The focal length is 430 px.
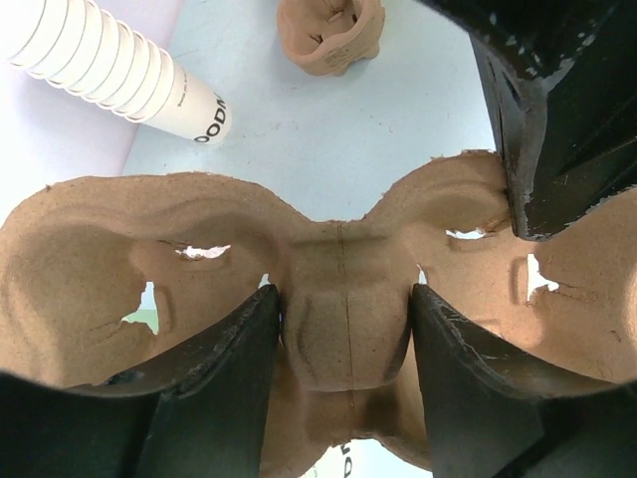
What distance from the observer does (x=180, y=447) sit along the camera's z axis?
63 mm

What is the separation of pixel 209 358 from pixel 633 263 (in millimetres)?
127

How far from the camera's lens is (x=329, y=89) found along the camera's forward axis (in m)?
0.499

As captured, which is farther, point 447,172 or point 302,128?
point 302,128

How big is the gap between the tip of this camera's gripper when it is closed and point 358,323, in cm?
2.6

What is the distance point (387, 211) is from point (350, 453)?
0.363 meters

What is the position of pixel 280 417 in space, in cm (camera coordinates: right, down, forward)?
(-1.2, 5.7, 13.6)

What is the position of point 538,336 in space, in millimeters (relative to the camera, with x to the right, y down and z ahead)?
(88, 39, 164)

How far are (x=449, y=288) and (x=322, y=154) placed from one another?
1.150 feet

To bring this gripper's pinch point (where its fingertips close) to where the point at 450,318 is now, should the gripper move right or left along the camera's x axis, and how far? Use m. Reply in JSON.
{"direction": "right", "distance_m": 0.024}

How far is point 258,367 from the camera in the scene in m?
0.110

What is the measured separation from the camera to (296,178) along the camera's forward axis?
1.650 feet

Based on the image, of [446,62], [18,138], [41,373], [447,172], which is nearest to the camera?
[447,172]

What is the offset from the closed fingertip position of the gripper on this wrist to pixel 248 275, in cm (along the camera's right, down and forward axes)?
(-3.4, -0.5, 0.7)

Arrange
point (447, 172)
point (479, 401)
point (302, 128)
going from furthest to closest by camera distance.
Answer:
1. point (302, 128)
2. point (447, 172)
3. point (479, 401)

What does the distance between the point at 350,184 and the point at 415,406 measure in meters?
0.347

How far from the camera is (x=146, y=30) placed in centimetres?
64.4

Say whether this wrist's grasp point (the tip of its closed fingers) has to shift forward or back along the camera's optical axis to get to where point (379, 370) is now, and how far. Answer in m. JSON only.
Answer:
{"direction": "back", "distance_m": 0.023}

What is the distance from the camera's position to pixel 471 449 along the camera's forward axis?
73mm

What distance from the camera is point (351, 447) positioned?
41.2 centimetres

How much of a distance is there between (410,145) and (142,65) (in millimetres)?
284

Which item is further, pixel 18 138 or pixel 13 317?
pixel 18 138

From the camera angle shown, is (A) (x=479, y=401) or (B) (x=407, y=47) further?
(B) (x=407, y=47)

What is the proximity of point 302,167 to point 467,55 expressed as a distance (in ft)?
0.699

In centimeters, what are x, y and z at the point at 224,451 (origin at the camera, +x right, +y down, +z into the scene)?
(-1.8, 4.1, 8.3)

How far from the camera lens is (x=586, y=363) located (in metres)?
0.145

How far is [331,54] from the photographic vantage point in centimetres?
42.3
